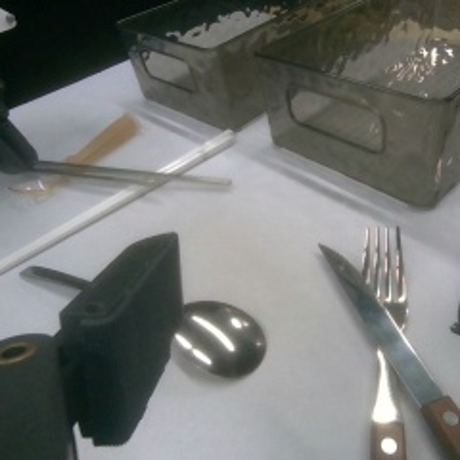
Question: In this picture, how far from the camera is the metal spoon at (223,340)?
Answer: approximately 212 millimetres

